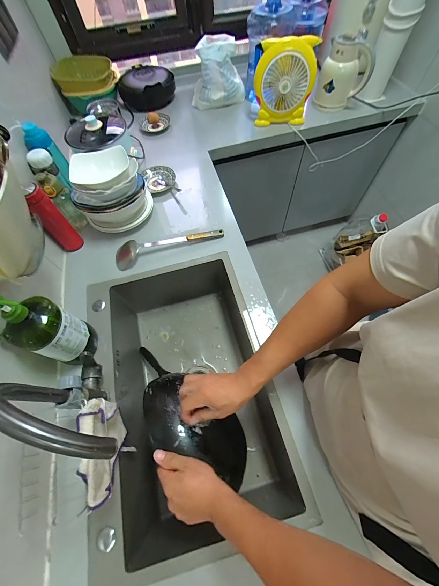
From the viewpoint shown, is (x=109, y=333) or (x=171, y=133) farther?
(x=171, y=133)

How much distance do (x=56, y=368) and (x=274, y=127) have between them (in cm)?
126.0

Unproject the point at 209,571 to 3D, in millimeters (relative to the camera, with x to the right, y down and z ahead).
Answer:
(-19, 520, 437)

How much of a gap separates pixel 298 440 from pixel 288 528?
0.784 feet

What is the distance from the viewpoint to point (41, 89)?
102.3cm

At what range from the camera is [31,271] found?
0.491 m

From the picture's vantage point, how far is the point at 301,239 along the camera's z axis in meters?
1.796

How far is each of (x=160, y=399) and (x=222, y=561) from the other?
0.315 meters

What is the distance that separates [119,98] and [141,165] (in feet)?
2.090

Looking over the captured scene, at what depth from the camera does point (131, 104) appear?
1.276 meters

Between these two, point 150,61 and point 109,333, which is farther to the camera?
point 150,61

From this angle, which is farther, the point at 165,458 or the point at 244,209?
the point at 244,209

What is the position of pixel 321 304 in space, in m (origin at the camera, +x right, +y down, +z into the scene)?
(0.163, 0.018, 0.373)

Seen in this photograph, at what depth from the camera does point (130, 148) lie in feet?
3.177

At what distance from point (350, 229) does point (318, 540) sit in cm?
162.2

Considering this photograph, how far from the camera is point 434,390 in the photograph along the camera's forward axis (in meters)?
0.217

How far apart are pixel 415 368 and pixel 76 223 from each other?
988 millimetres

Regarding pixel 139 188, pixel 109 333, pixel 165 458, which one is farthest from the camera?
pixel 139 188

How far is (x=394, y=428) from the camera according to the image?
10.10 inches

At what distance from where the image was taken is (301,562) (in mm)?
268

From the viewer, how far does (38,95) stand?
1013mm

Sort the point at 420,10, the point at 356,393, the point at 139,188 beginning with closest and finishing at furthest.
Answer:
the point at 356,393 → the point at 139,188 → the point at 420,10

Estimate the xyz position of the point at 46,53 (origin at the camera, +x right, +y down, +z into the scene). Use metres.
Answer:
(-0.968, -1.340, 1.312)
